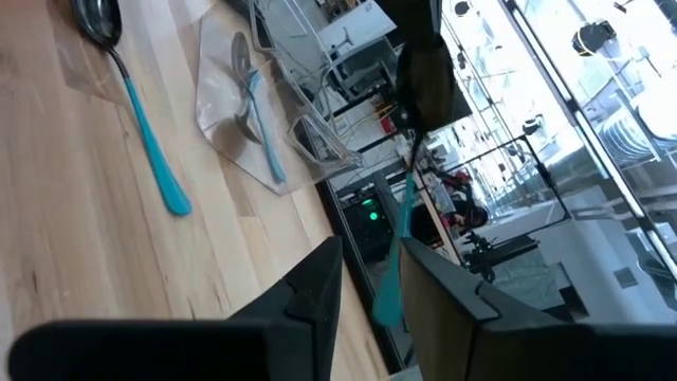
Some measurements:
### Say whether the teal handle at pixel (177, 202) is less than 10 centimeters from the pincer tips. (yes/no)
no

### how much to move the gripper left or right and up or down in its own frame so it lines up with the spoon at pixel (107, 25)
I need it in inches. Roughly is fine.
Move the gripper 7 inches left and 3 inches up.

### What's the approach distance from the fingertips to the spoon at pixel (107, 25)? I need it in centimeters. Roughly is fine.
Approx. 18 centimeters.

